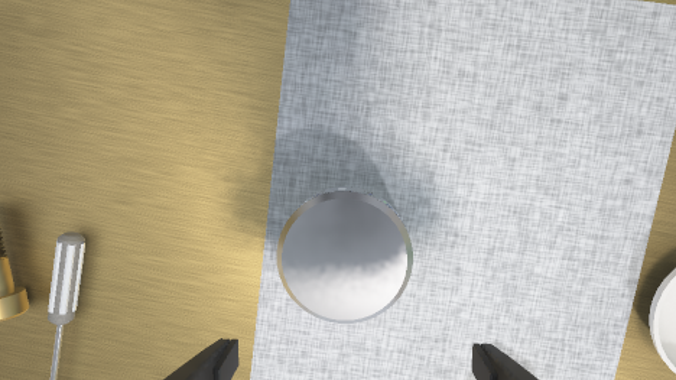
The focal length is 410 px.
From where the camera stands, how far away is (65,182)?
0.965 ft

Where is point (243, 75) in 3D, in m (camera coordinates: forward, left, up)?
(0.279, 0.063, 0.076)

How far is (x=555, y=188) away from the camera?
27.4cm

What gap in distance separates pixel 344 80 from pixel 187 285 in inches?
7.15

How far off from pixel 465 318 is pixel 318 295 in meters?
0.110

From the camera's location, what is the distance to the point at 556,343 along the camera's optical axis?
0.935 feet

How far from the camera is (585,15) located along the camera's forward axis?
0.261m

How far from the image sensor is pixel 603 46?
0.861 ft

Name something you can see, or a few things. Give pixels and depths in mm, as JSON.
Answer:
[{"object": "screwdriver", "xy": [64, 295], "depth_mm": 286}, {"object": "can", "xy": [344, 255], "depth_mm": 251}]

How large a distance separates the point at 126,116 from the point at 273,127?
0.332 ft

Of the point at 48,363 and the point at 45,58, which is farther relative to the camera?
the point at 48,363

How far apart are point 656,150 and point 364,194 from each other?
0.195m

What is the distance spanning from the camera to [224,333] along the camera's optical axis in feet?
0.983

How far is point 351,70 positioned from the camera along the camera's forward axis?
10.76 inches

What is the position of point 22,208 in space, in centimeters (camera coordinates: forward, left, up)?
(29.8, 22.4, -1.4)

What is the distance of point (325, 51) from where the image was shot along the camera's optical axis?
0.273 metres
